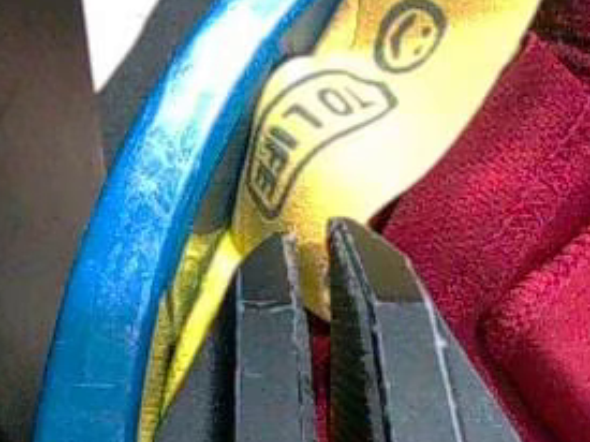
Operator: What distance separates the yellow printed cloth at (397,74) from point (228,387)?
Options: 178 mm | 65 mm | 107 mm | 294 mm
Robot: 65 mm
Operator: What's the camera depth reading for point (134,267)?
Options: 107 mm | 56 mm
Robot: 107 mm
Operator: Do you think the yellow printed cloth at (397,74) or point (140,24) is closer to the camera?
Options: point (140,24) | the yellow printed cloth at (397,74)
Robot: the yellow printed cloth at (397,74)
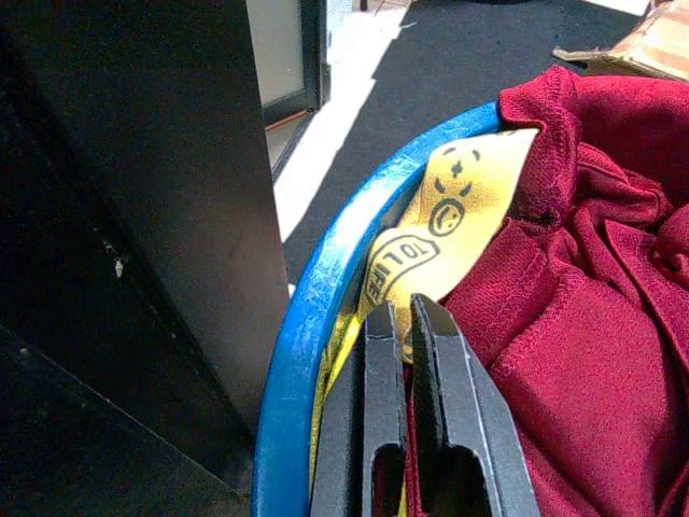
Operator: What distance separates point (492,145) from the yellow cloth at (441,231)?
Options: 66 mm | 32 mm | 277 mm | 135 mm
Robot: 32 mm
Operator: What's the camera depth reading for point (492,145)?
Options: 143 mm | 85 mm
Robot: 143 mm
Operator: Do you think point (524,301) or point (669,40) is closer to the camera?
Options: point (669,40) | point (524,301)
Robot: point (524,301)
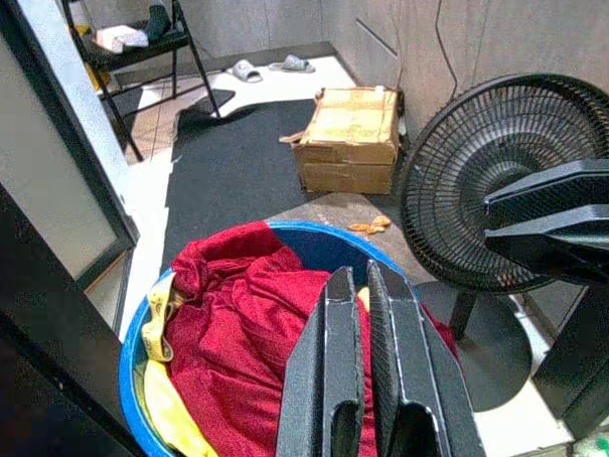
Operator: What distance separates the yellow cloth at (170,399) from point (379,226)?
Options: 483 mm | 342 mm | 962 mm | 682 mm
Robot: 962 mm
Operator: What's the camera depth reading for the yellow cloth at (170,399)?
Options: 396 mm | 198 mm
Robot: 396 mm
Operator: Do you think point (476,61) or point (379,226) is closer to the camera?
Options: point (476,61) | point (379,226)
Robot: point (476,61)
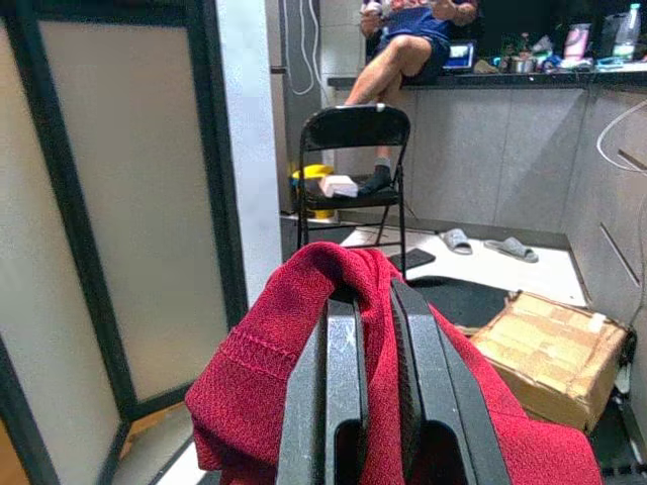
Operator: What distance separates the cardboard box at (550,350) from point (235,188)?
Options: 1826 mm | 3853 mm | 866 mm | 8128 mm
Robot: 866 mm
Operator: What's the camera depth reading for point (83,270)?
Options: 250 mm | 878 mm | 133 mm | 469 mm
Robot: 878 mm
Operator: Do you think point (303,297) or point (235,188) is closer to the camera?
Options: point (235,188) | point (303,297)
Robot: point (303,297)
